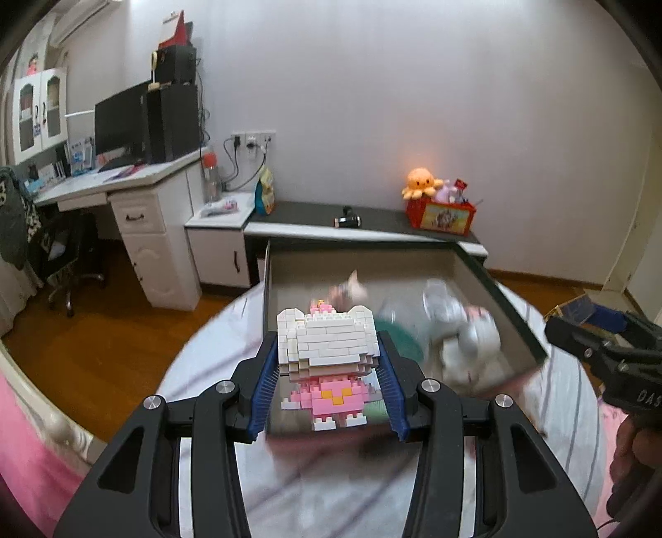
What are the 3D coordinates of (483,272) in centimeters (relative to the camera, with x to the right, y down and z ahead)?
(21.2, 0.1, 29.3)

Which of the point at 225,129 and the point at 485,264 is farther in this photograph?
the point at 485,264

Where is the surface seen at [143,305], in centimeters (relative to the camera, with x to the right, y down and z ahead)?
(-102.7, 19.1, 117.6)

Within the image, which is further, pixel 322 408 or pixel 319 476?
pixel 319 476

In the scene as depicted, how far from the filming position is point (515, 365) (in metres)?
0.221

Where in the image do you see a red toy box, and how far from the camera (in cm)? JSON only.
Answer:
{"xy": [441, 215], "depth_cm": 114.4}

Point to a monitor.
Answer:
(120, 124)

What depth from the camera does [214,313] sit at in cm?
120.5

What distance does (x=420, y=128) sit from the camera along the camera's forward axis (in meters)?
1.086

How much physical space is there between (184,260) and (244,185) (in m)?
0.523

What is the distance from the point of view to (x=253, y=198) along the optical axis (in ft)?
4.129

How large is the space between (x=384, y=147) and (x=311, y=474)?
132.3 cm

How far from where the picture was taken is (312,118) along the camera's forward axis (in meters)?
1.097

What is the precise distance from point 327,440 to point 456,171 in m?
1.442

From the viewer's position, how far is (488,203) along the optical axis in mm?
1278

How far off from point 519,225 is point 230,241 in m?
1.759

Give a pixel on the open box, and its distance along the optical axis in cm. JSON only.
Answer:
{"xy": [490, 299], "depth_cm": 27.9}

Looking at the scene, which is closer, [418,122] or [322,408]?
[322,408]

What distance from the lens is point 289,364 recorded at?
3.85 inches

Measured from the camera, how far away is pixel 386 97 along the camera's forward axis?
1.008 meters
